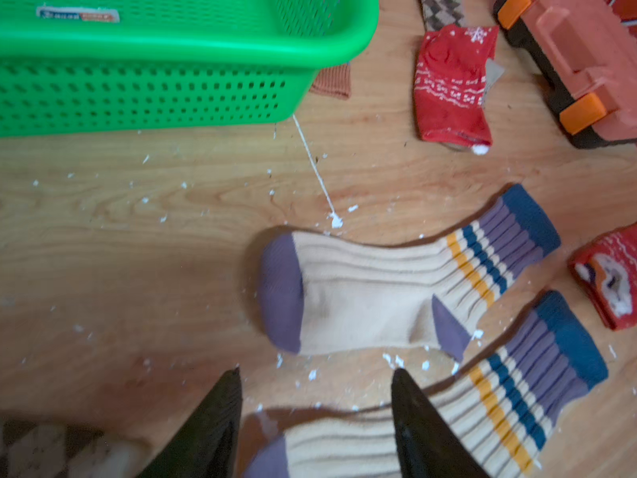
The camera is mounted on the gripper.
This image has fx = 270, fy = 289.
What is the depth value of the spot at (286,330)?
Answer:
around 16.8 cm
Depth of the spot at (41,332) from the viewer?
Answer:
around 14.3 cm
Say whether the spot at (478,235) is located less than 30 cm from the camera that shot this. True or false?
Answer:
true
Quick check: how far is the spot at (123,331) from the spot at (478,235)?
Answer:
around 28.2 cm
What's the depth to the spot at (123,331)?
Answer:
around 15.4 cm
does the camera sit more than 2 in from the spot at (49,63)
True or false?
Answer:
true
